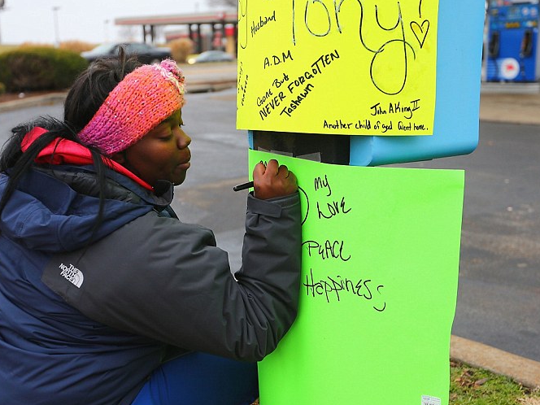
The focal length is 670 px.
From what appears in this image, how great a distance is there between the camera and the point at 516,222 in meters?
5.64

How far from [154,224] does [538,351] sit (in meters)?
2.34

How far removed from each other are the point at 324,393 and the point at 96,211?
877 millimetres

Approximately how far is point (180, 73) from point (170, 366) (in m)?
0.96

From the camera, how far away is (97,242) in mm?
1855

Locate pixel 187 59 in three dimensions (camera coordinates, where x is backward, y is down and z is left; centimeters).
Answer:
(-4721, -996, 577)

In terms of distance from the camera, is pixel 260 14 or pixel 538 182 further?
pixel 538 182

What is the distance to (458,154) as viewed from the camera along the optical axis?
213 centimetres

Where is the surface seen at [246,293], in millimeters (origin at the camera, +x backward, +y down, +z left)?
(-1977, 269, 68)

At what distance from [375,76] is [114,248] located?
2.80 ft

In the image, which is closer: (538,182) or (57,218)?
(57,218)

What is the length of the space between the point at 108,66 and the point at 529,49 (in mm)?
14589

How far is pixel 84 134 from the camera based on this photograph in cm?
203

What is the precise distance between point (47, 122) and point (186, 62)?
45.2m

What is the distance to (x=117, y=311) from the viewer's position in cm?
187

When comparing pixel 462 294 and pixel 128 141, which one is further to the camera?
pixel 462 294

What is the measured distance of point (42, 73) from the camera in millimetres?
19507

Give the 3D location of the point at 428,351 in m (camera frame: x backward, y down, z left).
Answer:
(-1.88, 0.41, -0.44)

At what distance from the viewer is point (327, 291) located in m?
2.00

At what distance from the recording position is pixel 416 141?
75.7 inches

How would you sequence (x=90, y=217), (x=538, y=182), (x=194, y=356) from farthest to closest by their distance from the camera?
(x=538, y=182) > (x=194, y=356) > (x=90, y=217)

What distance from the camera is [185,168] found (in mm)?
2193

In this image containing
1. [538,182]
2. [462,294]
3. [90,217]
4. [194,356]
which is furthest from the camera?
[538,182]
